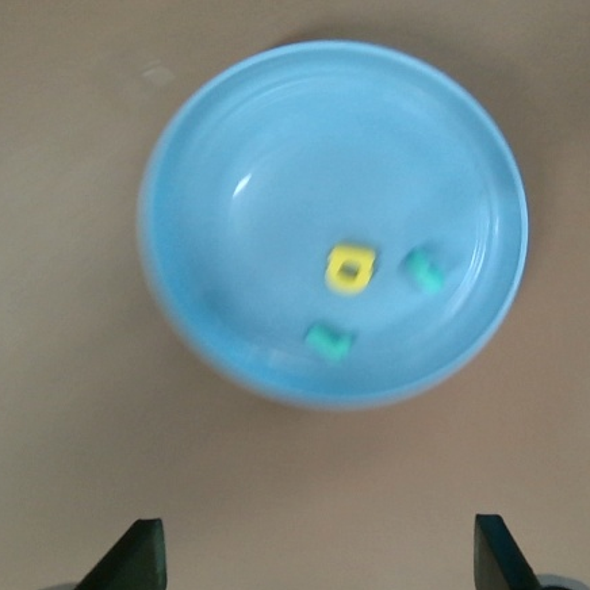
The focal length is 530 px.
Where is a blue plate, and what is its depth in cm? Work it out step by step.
Location: (332, 122)
Edge pixels: (140, 223), (528, 223)
Size in pixels = 528 - 140 = 388 px
True size ~ 19.5 cm
Distance = focal length * true size / size in pixels = 530 * 19.5 / 388 = 26.6 cm
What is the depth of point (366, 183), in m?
0.27
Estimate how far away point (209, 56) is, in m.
0.25
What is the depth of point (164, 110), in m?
0.26
